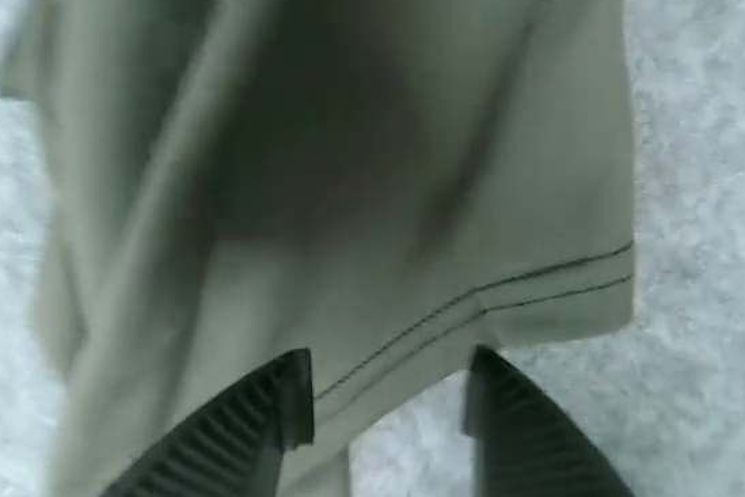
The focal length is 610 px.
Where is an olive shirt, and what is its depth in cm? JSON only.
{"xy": [349, 140], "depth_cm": 16.7}
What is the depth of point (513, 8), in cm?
15.4
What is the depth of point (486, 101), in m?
0.161
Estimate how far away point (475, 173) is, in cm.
16.4
